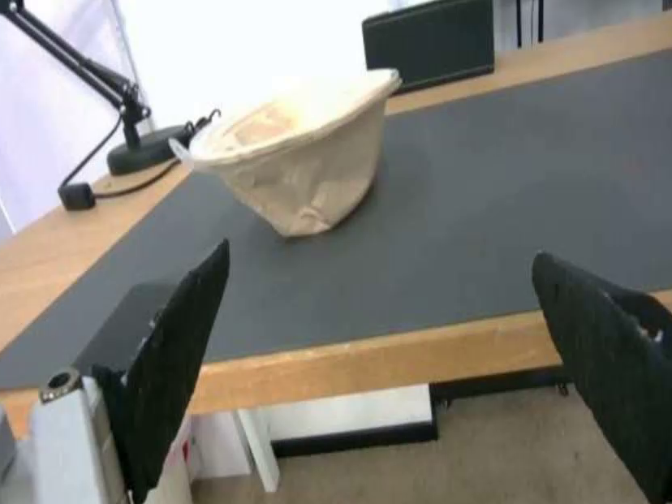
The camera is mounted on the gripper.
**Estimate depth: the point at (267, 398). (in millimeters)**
Roughly 225 mm.

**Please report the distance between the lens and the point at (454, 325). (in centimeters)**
About 19.7 cm.

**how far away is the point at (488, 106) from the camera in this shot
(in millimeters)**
About 463 mm.

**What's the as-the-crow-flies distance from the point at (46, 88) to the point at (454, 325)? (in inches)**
37.9 in

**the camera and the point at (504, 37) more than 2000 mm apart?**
Yes.

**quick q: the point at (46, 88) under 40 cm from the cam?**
No.

